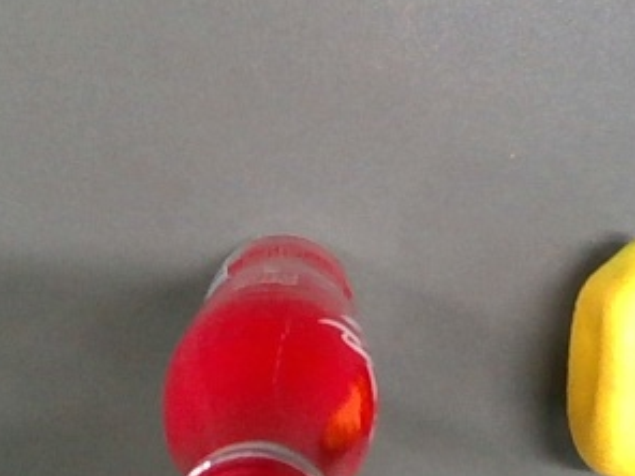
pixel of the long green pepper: Not in this picture.
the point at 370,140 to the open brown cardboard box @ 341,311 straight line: Open brown cardboard box not found.
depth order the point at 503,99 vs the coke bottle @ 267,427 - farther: The point at 503,99.
